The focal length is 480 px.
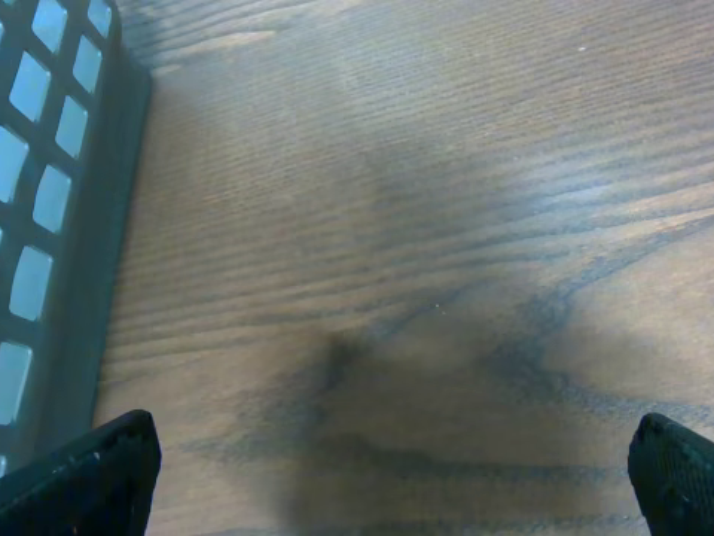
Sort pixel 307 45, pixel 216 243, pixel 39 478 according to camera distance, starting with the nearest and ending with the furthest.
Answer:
pixel 39 478, pixel 216 243, pixel 307 45

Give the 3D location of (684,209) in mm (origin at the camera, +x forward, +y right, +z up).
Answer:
(176, 126, 23)

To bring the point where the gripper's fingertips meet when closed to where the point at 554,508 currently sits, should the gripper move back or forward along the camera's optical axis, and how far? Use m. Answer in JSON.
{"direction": "forward", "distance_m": 0.058}

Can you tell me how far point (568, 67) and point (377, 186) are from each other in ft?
0.343

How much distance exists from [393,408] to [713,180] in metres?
0.152

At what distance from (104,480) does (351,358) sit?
117 mm

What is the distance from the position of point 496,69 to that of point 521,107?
0.027m

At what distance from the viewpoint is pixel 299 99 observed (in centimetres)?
25.3

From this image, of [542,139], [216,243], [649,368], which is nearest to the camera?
[649,368]

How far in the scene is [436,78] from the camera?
0.767ft

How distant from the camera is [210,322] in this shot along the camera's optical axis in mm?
217

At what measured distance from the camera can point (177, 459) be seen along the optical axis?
7.78 inches

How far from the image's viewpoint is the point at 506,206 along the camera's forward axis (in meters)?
0.198

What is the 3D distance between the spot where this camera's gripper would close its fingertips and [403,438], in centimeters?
8.6

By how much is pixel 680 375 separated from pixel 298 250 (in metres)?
0.157

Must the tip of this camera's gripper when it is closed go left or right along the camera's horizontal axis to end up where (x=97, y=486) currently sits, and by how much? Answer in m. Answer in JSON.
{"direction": "left", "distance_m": 0.048}

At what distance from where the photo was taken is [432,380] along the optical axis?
0.592 feet

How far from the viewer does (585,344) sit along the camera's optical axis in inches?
6.64

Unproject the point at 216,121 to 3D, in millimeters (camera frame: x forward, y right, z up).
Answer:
(264, -75, 78)

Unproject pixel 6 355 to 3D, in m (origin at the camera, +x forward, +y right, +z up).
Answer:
(0.174, -0.120, -0.030)

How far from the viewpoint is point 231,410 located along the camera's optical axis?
199 millimetres

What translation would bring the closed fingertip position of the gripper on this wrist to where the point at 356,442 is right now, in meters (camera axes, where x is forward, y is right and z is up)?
(0.085, -0.007, -0.031)

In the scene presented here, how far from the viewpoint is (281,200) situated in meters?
0.232

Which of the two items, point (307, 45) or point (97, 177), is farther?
point (307, 45)

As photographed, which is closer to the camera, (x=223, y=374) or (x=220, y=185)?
(x=223, y=374)

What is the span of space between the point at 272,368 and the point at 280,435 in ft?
0.088

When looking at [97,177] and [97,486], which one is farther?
[97,177]
